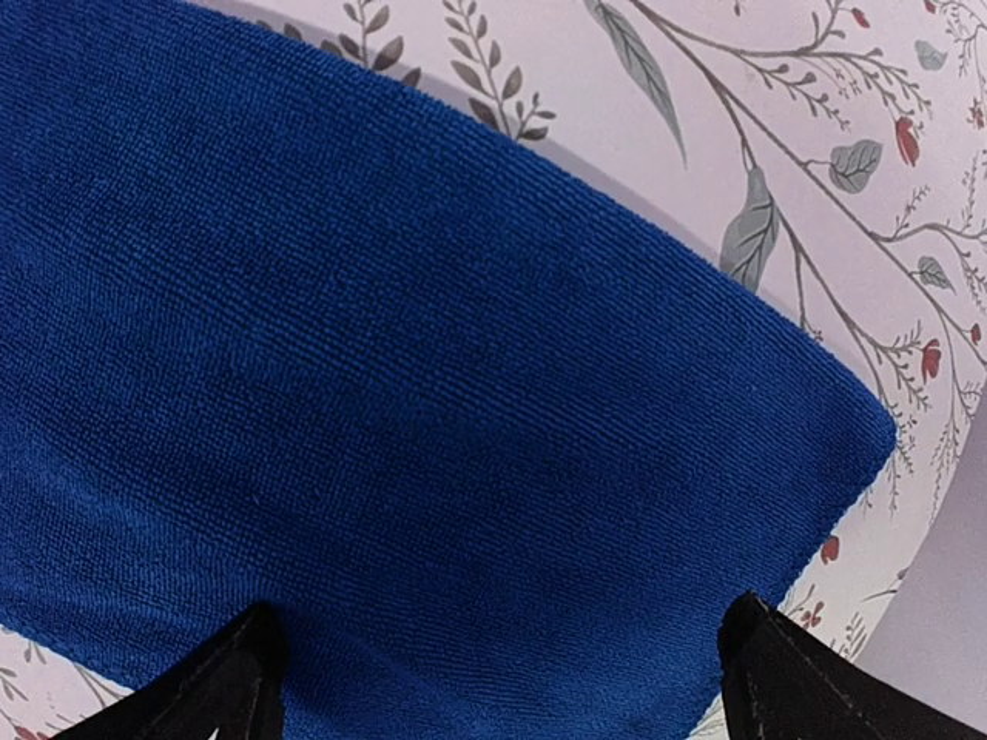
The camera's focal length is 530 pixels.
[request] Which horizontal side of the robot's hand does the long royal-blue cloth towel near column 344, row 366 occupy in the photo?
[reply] Left.
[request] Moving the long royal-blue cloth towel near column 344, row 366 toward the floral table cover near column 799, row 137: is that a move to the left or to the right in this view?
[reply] Right.
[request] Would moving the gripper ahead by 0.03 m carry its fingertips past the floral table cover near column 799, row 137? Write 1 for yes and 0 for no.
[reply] 0
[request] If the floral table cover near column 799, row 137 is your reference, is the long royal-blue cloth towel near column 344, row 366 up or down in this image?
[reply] Down.
